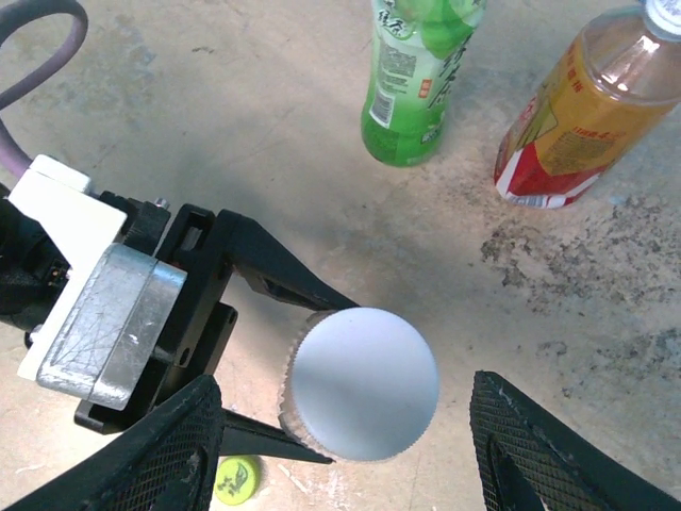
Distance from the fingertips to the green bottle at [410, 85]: 22.6 centimetres.
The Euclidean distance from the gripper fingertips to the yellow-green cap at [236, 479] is 22.8 centimetres.
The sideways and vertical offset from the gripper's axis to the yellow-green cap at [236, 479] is 7.2 centimetres to the left and 18.9 centimetres down.
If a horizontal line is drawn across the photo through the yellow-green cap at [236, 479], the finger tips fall above it.
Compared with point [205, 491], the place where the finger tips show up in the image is higher.
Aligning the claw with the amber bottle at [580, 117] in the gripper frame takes 13.5 centimetres to the right and 3.2 centimetres up.
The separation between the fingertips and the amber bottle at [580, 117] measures 22.7 centimetres.
